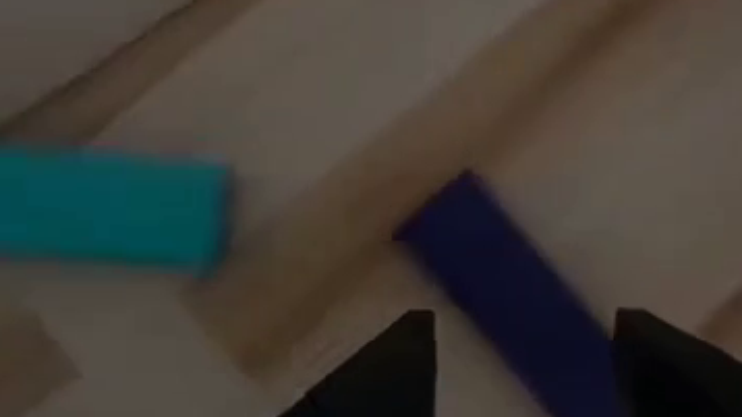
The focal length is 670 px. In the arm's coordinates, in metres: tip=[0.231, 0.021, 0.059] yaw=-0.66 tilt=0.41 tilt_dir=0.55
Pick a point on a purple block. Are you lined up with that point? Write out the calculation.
Purple block: at (521, 310)
Where the gripper would land: (473, 309)
Error right in the picture: about 0.013 m
Error up in the picture: about 0.000 m
Picture right, in the arm's axes = (cos(yaw), sin(yaw)) = (cos(-0.66), sin(-0.66)) = (0.790, -0.613)
Picture up, in the arm's axes = (-sin(yaw), cos(yaw)) = (0.613, 0.790)
Move = error right * picture right + error up * picture up = 0.013 * (0.790, -0.613) + 0.000 * (0.613, 0.790) = (0.010, -0.008) m
Goal = tip + move = (0.231, 0.021) + (0.010, -0.008) = (0.241, 0.013) m
Length of the move = sqrt(0.010^2 + (-0.008)^2) = 0.013 m
Lined up (within 0.02 m)? 0.013 < 0.02, so yes
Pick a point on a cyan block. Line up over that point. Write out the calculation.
Cyan block: at (44, 202)
Where the gripper would land: (473, 309)
Error right in the picture: about -0.096 m
Error up in the picture: about 0.026 m
Picture right, in the arm's axes = (cos(yaw), sin(yaw)) = (cos(-0.66), sin(-0.66)) = (0.790, -0.613)
Picture up, in the arm's axes = (-sin(yaw), cos(yaw)) = (0.613, 0.790)
Move = error right * picture right + error up * picture up = -0.096 * (0.790, -0.613) + 0.026 * (0.613, 0.790) = (-0.060, 0.079) m
Goal = tip + move = (0.231, 0.021) + (-0.060, 0.079) = (0.171, 0.100) m
Length of the move = sqrt((-0.060)^2 + 0.079^2) = 0.099 m
Lined up before moving (within 0.02 m)? 0.099 >= 0.02, so no
